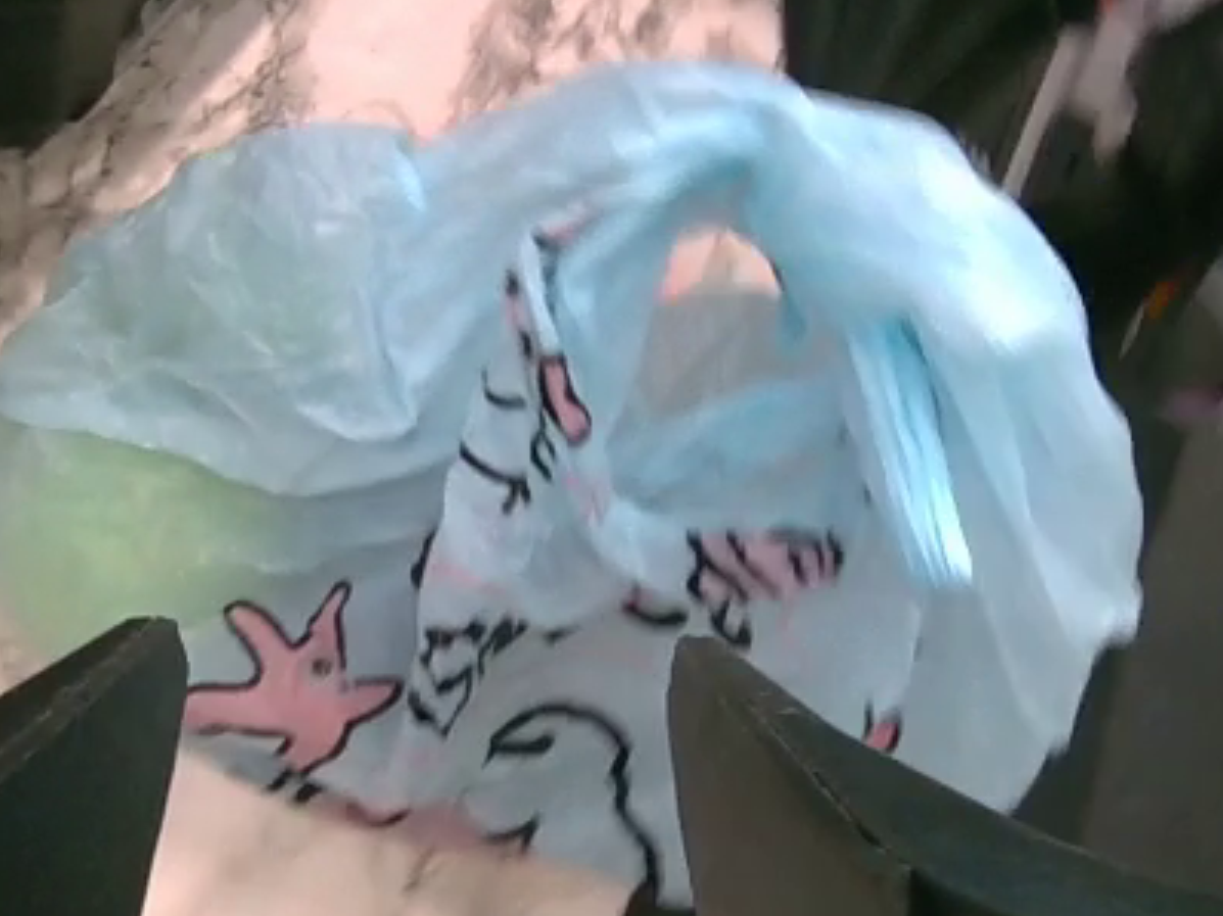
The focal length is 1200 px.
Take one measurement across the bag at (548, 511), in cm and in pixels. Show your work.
Actual size ≈ 19.7 cm
Opposite edges: (475, 120), (617, 873)
Size in pixels = √((617 - 475)² + (873 - 120)²) = 766 px
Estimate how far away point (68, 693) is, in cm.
11.6
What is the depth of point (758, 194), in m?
0.229
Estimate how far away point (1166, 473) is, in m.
0.543
